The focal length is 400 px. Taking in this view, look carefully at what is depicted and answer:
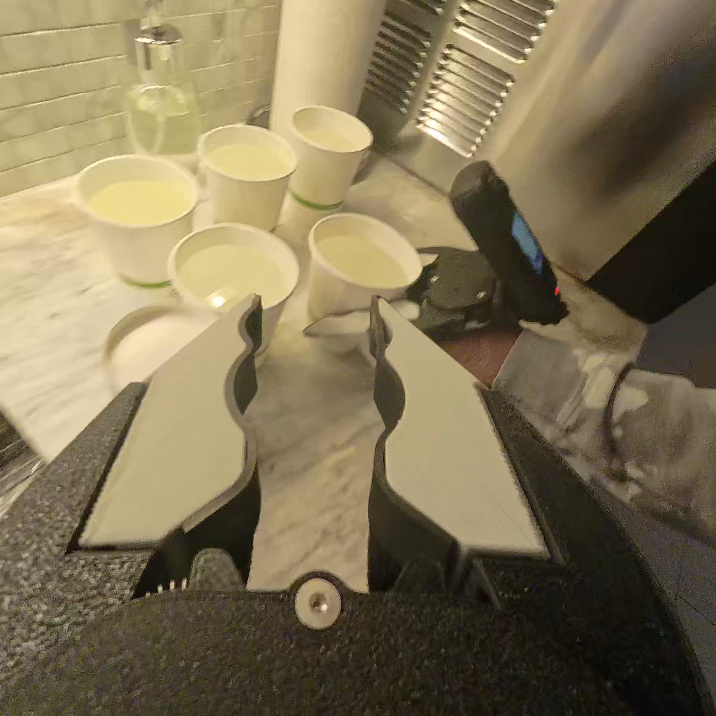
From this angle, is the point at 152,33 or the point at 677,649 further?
the point at 152,33

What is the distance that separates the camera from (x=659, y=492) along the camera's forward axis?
0.27 metres

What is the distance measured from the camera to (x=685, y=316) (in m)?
1.45

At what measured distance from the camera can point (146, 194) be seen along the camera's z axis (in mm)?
322

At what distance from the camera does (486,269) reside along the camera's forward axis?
321mm

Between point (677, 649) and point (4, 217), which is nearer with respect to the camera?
point (677, 649)

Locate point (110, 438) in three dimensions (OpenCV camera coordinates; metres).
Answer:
(-0.049, 0.016, 0.076)

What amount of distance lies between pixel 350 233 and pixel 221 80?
0.34 metres

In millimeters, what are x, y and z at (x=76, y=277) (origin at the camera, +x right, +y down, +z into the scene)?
(-270, -78, 357)

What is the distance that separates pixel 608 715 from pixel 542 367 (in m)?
0.27

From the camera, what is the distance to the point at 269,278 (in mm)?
301

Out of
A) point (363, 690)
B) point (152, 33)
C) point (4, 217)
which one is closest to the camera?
point (363, 690)

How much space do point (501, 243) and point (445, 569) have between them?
0.24 meters

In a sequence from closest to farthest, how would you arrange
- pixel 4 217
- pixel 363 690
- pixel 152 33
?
pixel 363 690 < pixel 152 33 < pixel 4 217

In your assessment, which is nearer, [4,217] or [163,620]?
[163,620]

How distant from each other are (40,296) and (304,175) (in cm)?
28.6

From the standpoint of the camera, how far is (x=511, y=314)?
12.22 inches

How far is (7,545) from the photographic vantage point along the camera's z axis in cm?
5.7

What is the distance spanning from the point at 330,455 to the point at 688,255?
0.46m

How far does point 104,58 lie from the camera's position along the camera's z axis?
376mm

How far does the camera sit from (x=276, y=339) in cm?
38.7

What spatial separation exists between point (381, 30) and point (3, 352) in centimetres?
57.5

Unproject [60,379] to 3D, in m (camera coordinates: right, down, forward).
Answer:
(-0.242, 0.017, 0.304)
